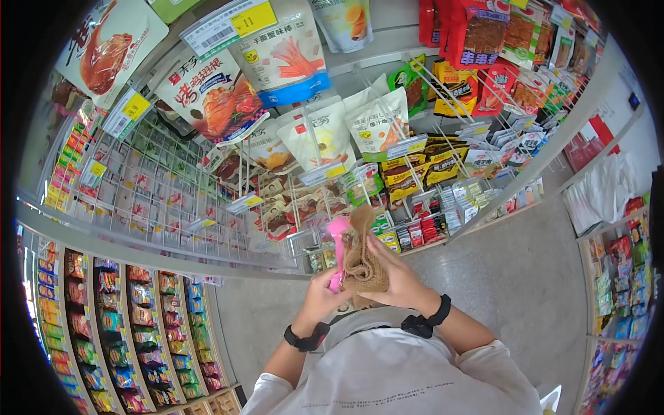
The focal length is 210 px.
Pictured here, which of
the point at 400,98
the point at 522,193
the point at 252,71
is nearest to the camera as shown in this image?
the point at 252,71

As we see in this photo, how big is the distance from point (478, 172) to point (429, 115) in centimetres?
33.5

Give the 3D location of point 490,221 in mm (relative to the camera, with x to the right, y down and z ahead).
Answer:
(1061, 18, 1275)

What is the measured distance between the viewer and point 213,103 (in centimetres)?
31.9

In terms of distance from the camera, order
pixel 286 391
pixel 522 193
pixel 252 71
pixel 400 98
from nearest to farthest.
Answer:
1. pixel 286 391
2. pixel 252 71
3. pixel 400 98
4. pixel 522 193

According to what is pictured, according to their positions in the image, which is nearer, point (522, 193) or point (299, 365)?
point (299, 365)

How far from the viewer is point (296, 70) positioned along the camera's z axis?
0.342 metres

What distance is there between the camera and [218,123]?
1.178ft

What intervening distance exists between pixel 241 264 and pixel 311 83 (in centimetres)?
61.0

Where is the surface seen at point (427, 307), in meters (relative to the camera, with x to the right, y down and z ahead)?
(0.153, 0.157, 0.340)

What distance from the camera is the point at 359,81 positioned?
0.525 metres

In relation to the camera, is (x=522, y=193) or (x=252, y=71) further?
(x=522, y=193)

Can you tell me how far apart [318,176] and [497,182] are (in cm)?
145.4

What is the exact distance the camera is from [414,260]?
57.05 inches

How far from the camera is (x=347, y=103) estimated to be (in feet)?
1.560

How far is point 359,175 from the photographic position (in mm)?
753

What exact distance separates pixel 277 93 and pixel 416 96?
47.7cm

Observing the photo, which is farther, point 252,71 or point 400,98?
point 400,98

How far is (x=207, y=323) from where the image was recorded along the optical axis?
1399mm

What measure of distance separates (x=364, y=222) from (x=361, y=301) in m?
0.149

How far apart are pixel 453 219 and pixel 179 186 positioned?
4.499 feet

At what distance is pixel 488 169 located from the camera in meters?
0.786

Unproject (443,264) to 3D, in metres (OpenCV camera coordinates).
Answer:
(0.738, 0.329, 1.414)
